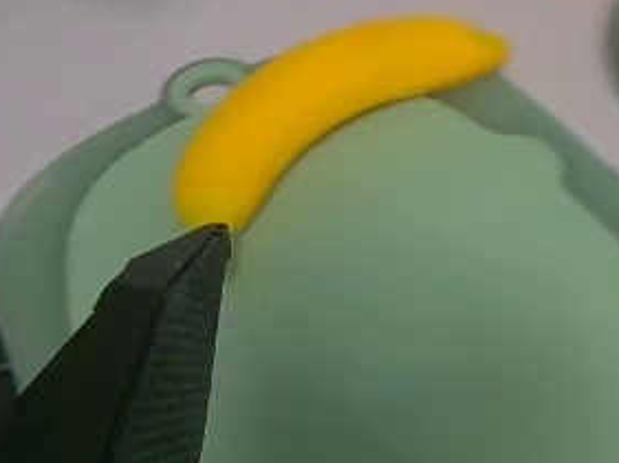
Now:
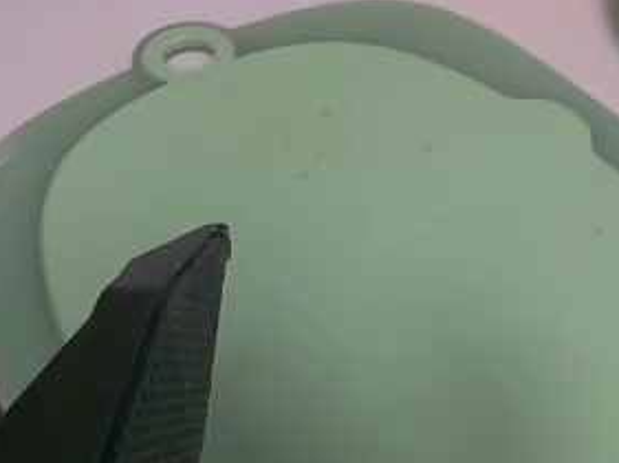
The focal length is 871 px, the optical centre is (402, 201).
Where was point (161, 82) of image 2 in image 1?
[185, 115]
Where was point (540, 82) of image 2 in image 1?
[526, 118]
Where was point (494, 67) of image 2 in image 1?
[485, 103]
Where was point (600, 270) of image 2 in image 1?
[548, 303]
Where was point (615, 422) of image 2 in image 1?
[535, 446]
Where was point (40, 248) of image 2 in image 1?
[65, 266]
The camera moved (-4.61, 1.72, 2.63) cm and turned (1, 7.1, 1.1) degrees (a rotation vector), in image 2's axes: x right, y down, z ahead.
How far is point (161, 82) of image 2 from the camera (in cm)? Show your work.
Same point in image 1: (185, 115)
Lens distortion: small
Corrected for the turn = (185, 115) rotated by (-1, -7.1, -1.1) degrees = (65, 133)
Shift in x = 65 - 161 = -96 px
Pixels from centre = 65 - 402 = -337 px
Depth = (focal length * move right - pixels from centre * move ahead) / shift = (871 * (-4.61) - (-337) * 2.63) / (-96) = (-4015.31 - (-886.31)) / (-96) = -3129 / (-96) = 32.6 cm
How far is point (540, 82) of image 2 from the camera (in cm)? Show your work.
Same point in image 1: (526, 118)
Lens distortion: small
Corrected for the turn = (526, 118) rotated by (-1, -7.1, -1.1) degrees = (416, 133)
Shift in x = 416 - 540 = -124 px
Pixels from centre = 416 - 402 = 14 px
Depth = (focal length * move right - pixels from centre * move ahead) / shift = (871 * (-4.61) - 14 * 2.63) / (-124) = (-4015.31 - 36.82) / (-124) = -4052.13 / (-124) = 32.7 cm
